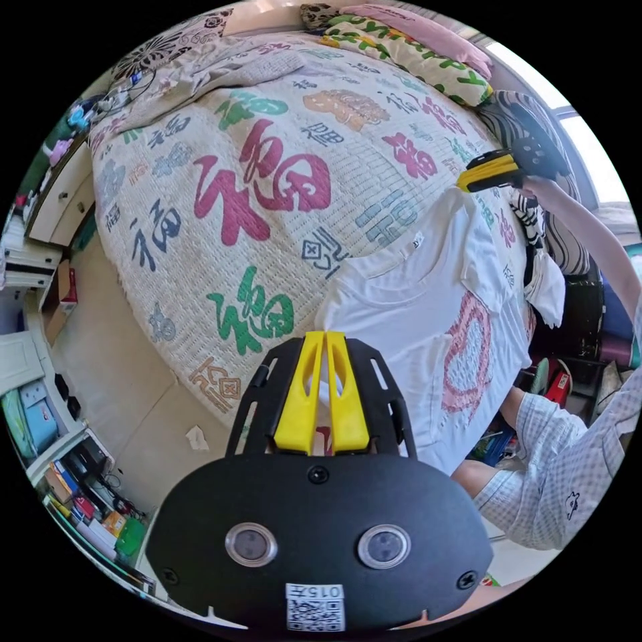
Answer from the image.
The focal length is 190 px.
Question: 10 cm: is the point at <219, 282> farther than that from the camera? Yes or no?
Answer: yes

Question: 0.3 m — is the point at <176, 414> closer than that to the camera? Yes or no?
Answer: no

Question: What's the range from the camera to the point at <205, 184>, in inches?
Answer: around 7.9 in

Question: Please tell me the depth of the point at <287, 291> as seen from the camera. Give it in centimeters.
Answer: around 24.0 cm

